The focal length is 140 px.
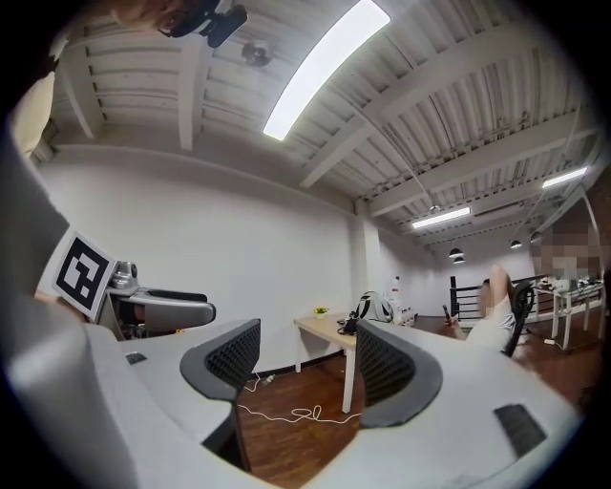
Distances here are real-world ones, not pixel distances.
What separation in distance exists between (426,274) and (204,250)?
6944 millimetres

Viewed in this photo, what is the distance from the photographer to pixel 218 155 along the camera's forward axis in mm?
1513

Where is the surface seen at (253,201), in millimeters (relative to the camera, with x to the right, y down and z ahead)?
(-708, -574, 1774)

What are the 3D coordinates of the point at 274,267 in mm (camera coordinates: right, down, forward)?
(-418, 288, 1773)

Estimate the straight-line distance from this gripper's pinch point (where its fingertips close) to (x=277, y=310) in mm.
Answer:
1786

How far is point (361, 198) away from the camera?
290.2 centimetres

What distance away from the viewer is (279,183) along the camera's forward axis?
196.3cm

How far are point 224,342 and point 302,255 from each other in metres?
1.978

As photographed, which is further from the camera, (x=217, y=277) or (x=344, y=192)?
(x=344, y=192)

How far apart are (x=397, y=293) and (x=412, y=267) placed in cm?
181.9

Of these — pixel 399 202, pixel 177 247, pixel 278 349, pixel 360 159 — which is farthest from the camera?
pixel 399 202

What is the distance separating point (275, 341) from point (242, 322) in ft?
6.216

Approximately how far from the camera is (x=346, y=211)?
2740 millimetres

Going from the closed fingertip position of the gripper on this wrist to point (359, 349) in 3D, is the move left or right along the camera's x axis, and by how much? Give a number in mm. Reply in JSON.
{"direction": "right", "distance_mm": 47}

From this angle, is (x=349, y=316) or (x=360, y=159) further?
(x=360, y=159)

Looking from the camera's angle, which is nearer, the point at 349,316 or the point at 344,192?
the point at 349,316

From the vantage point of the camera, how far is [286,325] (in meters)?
1.708

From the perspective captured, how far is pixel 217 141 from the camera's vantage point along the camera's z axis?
4.976ft

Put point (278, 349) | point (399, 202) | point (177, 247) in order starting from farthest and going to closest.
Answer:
point (399, 202), point (278, 349), point (177, 247)

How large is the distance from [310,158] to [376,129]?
1.084 m

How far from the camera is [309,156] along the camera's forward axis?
1905mm

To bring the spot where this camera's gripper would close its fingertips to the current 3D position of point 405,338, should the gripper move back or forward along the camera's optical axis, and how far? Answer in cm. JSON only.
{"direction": "back", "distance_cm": 4.2}

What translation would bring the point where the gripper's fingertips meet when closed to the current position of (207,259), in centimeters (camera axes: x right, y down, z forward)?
(-106.0, 9.9, 125.0)

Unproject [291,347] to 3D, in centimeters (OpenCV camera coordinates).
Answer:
(-21.3, 135.6, 167.7)

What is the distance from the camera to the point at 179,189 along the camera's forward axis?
126.7 centimetres

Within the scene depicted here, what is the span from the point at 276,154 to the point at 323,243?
1.537m

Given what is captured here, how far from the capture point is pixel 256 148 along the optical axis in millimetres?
1754
